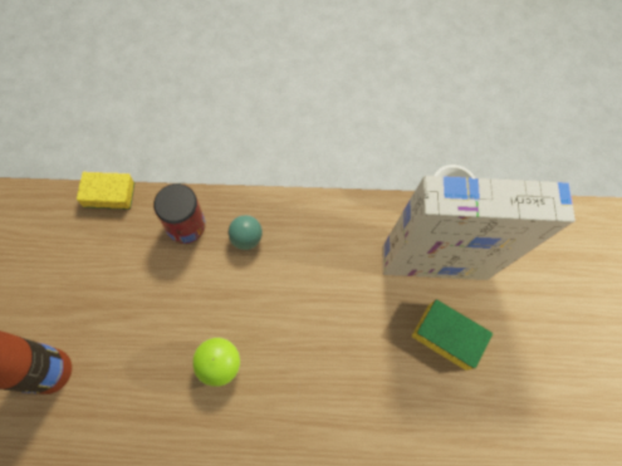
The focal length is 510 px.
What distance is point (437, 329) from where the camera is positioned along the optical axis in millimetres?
857

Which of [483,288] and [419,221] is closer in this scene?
[419,221]

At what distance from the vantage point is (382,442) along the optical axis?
0.830m

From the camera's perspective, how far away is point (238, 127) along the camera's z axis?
6.822 feet

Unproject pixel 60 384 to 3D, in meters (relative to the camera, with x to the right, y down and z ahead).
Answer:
(-0.410, 0.250, 0.811)

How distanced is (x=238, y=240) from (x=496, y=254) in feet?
1.375

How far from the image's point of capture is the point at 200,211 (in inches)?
34.36

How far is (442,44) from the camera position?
2.278 meters

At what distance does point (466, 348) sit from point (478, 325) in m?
0.044

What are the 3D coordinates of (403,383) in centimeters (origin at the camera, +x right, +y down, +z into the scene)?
(15.5, 25.2, 86.3)

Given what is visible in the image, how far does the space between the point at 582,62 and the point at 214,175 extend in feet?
5.467

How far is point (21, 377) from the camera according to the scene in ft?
2.242

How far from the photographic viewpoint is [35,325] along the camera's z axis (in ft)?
2.815

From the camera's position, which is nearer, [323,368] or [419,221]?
[419,221]

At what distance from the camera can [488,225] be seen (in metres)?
0.685

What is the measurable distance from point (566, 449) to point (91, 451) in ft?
2.498

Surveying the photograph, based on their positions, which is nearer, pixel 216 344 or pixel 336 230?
pixel 216 344
